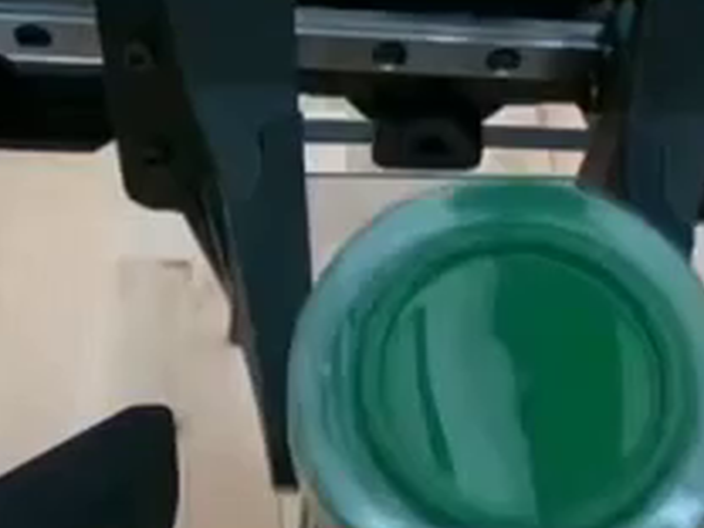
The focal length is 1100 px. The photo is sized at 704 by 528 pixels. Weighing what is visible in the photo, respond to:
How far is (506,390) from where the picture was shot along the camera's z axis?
10.5cm

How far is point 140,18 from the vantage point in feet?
0.545

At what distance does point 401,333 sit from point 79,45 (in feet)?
0.341

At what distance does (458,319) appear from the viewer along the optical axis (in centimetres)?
10.8

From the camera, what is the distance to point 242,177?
15.6cm

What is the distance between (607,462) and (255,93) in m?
0.083

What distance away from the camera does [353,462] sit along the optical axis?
10.3cm

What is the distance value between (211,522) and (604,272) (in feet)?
1.455

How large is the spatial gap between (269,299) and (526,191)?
50 millimetres

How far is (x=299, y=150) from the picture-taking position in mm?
158

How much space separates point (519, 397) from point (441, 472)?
11 mm

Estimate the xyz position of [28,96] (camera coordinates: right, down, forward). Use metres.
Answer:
(-0.058, -0.030, 0.204)

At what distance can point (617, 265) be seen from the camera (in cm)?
10.8

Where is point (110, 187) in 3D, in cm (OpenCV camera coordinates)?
(-13.4, -4.2, 62.4)

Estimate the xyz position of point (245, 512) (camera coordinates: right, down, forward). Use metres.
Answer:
(-0.050, 0.120, 0.530)

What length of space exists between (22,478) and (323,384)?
0.029 metres

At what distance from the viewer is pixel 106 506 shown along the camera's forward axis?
3.47 inches

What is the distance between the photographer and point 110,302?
1.916ft
